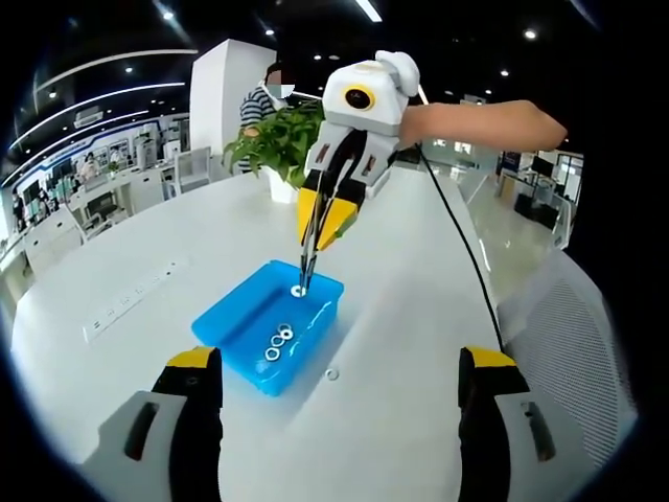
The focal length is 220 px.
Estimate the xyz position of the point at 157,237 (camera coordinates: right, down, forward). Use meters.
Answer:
(-0.507, -0.039, 0.462)

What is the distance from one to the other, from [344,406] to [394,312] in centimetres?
16.5

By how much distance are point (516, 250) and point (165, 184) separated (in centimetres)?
440.6

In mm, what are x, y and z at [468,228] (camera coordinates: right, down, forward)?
(426, -77, 634)

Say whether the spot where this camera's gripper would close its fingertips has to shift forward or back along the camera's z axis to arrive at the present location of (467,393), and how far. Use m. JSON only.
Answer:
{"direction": "back", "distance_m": 0.048}

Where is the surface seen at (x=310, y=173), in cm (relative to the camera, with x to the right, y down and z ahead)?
(-2.6, -7.3, 19.4)

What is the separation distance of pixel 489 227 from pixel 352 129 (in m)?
3.446

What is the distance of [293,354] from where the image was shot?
0.197 metres

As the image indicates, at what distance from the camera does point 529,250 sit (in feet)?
7.417

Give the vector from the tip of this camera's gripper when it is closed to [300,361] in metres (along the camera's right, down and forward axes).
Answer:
(-0.046, 0.062, 0.105)

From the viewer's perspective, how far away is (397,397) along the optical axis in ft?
0.653

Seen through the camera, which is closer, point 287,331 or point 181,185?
point 287,331

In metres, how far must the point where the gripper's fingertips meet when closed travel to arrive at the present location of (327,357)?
0.149

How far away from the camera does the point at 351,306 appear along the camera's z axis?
325mm

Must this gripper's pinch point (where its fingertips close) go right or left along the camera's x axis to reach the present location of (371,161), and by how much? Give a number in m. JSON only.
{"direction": "right", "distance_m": 0.027}

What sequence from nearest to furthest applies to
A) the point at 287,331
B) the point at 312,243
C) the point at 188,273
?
the point at 312,243
the point at 287,331
the point at 188,273

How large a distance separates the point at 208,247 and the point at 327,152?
386 millimetres

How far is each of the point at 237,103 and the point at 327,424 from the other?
3405mm

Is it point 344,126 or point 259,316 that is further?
point 259,316

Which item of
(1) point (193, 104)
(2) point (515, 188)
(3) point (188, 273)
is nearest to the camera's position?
(3) point (188, 273)

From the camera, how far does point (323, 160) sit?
19.6cm

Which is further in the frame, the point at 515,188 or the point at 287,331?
the point at 515,188

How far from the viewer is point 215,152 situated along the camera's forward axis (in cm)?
253.6

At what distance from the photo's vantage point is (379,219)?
63.3 cm

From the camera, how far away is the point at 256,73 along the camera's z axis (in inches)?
91.17

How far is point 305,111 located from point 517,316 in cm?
74.3

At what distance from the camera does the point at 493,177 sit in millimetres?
4284
